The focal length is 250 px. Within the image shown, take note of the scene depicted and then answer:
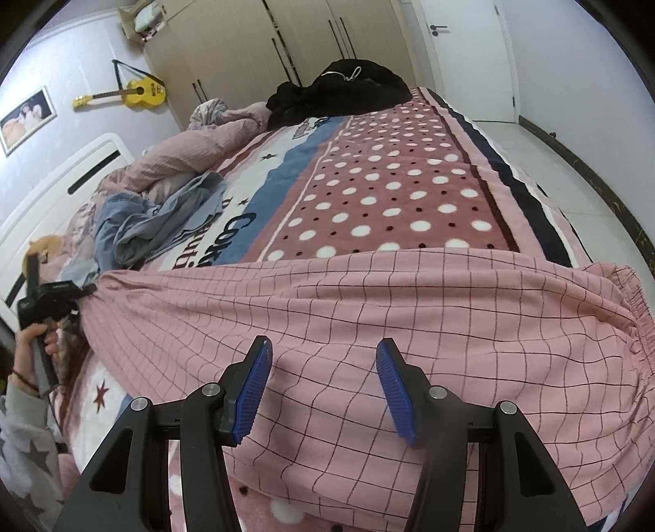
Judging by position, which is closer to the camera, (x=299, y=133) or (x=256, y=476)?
(x=256, y=476)

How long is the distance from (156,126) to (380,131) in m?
2.292

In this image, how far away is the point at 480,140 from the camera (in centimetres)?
33.8

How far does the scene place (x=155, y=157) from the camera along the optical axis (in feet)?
2.284

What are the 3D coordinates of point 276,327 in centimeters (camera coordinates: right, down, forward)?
(-3.1, 3.4, 17.0)

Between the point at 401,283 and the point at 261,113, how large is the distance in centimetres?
108.7

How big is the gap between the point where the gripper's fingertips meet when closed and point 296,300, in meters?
0.048

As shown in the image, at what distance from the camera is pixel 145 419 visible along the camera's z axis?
55 mm

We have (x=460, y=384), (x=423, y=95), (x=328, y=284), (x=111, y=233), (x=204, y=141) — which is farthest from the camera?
(x=204, y=141)

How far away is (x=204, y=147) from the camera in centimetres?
79.3

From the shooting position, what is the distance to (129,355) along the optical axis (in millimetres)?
206

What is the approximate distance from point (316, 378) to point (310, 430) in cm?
2.8

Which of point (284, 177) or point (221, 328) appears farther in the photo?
point (284, 177)

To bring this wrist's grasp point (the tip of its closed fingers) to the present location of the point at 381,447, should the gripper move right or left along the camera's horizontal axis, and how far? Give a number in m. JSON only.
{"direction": "right", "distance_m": 0.026}

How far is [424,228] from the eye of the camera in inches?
8.43

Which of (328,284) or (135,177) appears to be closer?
(328,284)

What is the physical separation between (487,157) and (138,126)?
246.0 cm

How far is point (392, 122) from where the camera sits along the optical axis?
1.628 ft

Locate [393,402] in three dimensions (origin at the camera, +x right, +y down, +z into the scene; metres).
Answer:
(0.027, 0.047, 0.085)

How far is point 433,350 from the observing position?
12.0 centimetres

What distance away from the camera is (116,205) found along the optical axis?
42.1 cm

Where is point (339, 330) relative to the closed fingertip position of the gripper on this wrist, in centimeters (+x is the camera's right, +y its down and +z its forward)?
(1.0, -0.6, 2.0)

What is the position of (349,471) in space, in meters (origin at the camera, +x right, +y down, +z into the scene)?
(0.013, 0.089, 0.091)

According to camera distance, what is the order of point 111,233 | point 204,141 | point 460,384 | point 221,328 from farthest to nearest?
point 204,141, point 111,233, point 221,328, point 460,384

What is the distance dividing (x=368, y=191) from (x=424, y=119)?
0.352 metres

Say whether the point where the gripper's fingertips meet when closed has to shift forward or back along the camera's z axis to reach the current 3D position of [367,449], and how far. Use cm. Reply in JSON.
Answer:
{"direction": "back", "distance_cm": 3.4}

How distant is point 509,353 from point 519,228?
14.5cm
